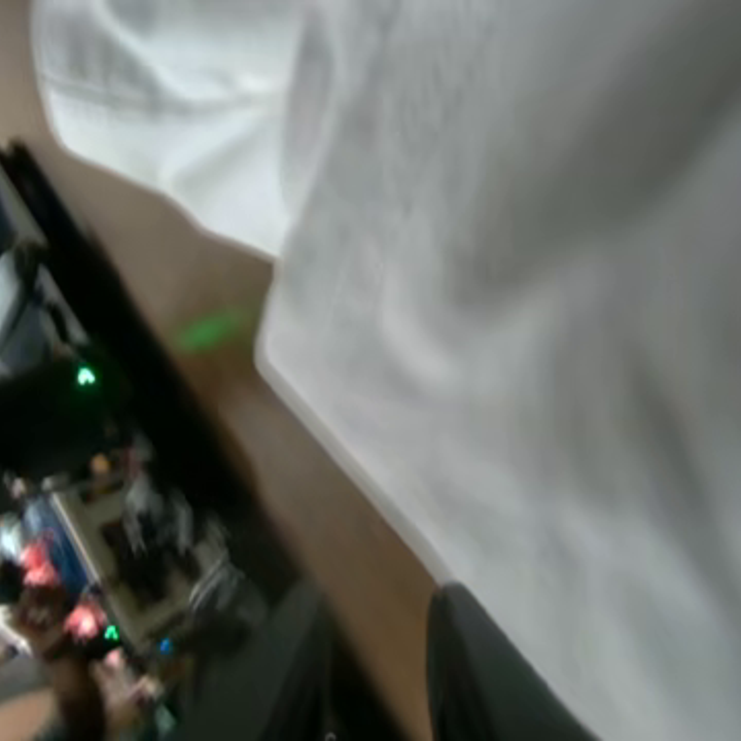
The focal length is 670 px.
Q: How far am I from the white fabric located at x=651, y=350, measured at the fingertips? Use a full sentence.
A: Distance from the claw tips to the white fabric located at x=651, y=350 is estimated at 0.066 metres.
